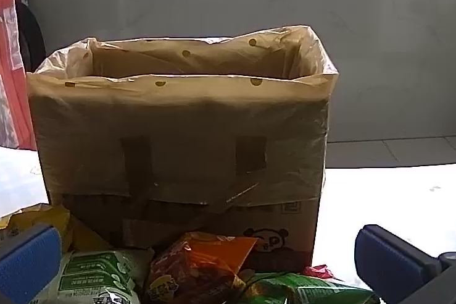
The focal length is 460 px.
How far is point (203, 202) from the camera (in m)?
0.45
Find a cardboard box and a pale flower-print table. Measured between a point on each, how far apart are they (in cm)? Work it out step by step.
Cardboard box: at (181, 146), depth: about 43.4 cm
Pale flower-print table: at (425, 202), depth: about 59.1 cm
Gap across the image: about 34.5 cm
Depth gap = 59.1 - 43.4 = 15.7 cm
Straight-line distance = sqrt(gap across the image^2 + depth gap^2) = sqrt(34.5^2 + 15.7^2) = 37.9 cm
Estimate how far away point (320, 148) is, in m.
0.42
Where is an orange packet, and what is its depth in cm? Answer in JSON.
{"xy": [194, 267], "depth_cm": 37.8}
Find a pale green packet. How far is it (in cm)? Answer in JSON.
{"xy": [95, 291], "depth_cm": 33.5}
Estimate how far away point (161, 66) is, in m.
0.60
